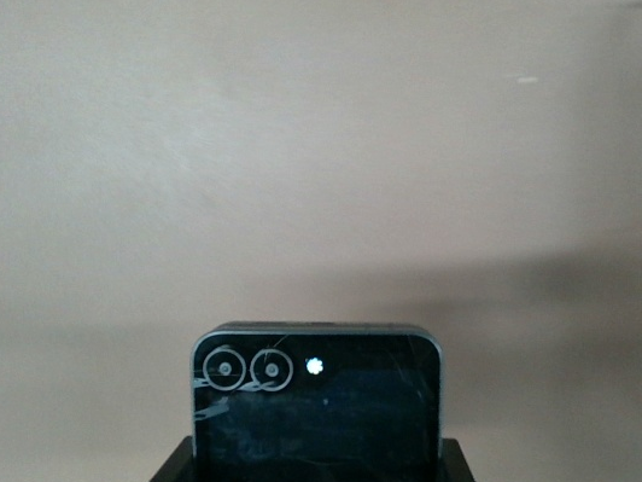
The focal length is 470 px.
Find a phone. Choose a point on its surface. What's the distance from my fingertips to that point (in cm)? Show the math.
Where the fingertips would meet: pixel (324, 457), depth ≈ 16.4 cm
Phone: pixel (319, 414), depth ≈ 13.3 cm
Forward = object depth - fingertip depth = 13.3 - 16.4 = -3.1 cm
Right of the fingertips ≈ 0.0 cm
Down from the fingertips ≈ -2.3 cm
Distance = √(forward² + right² + down²) = √((-3.1)² + 0.0² + (-2.3)²) = 3.9 cm
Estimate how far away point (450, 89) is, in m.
0.297
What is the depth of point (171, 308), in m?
0.316
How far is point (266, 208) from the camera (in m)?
0.306
